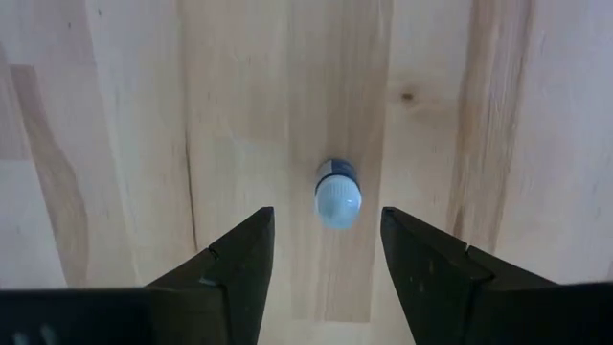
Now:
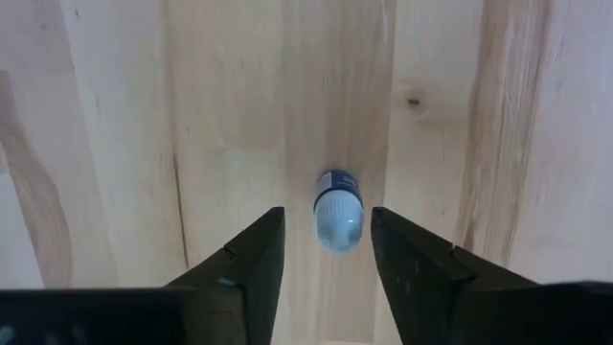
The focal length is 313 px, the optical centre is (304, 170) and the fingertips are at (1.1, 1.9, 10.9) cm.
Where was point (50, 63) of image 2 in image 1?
[73, 58]
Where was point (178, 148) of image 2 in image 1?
[190, 138]
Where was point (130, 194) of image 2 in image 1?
[145, 180]
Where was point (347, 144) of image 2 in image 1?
[346, 135]
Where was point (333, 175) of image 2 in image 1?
[333, 163]
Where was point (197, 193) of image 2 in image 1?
[207, 179]
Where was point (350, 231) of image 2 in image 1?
[349, 209]
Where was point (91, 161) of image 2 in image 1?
[109, 149]
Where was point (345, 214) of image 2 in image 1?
[344, 195]
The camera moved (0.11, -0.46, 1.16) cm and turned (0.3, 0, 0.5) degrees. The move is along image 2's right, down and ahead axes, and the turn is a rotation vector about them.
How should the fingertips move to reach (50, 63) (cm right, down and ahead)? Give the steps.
Same point in image 1: (73, 58)
Lens distortion: small
Corrected for the turn = (73, 58) rotated by (-0.3, 0, -0.5) degrees = (72, 62)
Shift in x = 72 - 50 = 22 px
Pixels from centre = 72 - 304 = -232 px
Depth = (focal length × move right - pixels from centre × move ahead) / shift = (313 × 0.11 - (-232) × 1.16) / 22 = (34.43 - (-269.12)) / 22 = 303.55 / 22 = 13.8 cm
Right of the camera ≈ -11.4 cm
Down from the camera ≈ -4.8 cm
From the fingertips = (right, down, depth) - fingertips = (-11.4, -4.8, 13.8) - (1.1, 1.9, 10.9) = (-12.5, -6.7, 2.9) cm
If I closed now, would that point be between the fingertips? no
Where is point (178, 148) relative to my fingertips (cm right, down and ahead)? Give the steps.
Same point in image 1: (190, 138)
Lens distortion: small
Corrected for the turn = (190, 138) rotated by (-0.3, 0, -0.5) degrees = (190, 141)
Shift in x = 190 - 178 = 12 px
Pixels from centre = 190 - 304 = -114 px
Depth = (focal length × move right - pixels from centre × move ahead) / shift = (313 × 0.11 - (-114) × 1.16) / 12 = (34.43 - (-132.24)) / 12 = 166.67 / 12 = 13.9 cm
Right of the camera = (x - centre x) × depth / focal length = (178 - 304) × 13.9 / 313 = -5.6 cm
Down from the camera = (y - centre y) × depth / focal length = (148 - 170) × 13.9 / 313 = -1.0 cm
From the fingertips = (right, down, depth) - fingertips = (-5.6, -1.0, 13.9) - (1.1, 1.9, 10.9) = (-6.7, -2.9, 3.0) cm
If I closed now, would that point be between the fingertips? no
